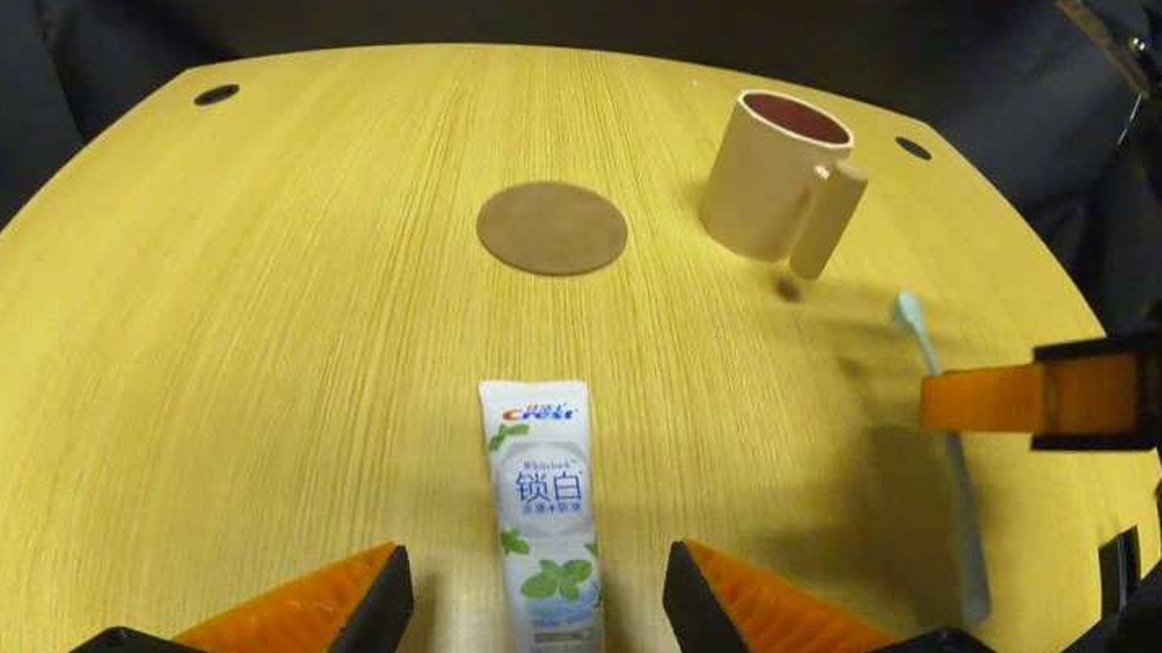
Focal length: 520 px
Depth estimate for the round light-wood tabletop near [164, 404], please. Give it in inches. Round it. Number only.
8

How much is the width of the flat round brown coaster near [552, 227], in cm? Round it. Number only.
9

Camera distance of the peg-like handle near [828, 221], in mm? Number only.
236

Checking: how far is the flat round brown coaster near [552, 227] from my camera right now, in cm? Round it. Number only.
31

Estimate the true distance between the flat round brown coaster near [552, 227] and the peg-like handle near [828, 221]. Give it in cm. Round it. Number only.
16

